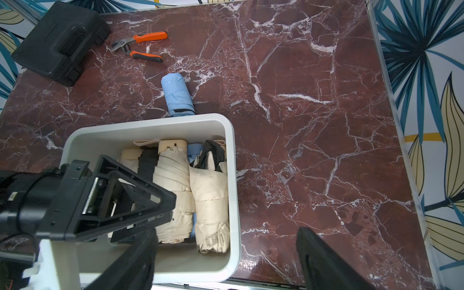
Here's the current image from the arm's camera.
Going by the picture from the wrist, should the gripper shift up or shift down to point at the storage box seen at (181,265)? Format: JSON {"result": "down"}
so is the storage box seen at (181,265) left of the tool tip or what
Format: JSON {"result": true}
